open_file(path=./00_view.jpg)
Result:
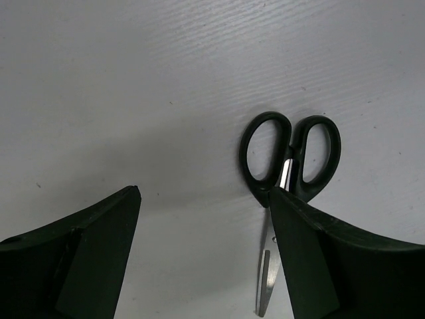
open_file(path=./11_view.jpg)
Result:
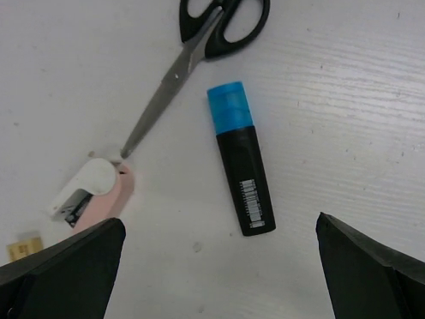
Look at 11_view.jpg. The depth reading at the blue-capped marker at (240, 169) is 23 centimetres.
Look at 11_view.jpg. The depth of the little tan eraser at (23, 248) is 26 centimetres.
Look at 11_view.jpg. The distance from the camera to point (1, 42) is 28 centimetres.
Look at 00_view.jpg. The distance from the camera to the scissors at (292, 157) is 16 centimetres.
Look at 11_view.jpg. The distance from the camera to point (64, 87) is 27 centimetres.
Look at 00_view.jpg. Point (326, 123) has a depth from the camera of 15 centimetres.
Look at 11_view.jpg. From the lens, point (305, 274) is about 23 centimetres away.
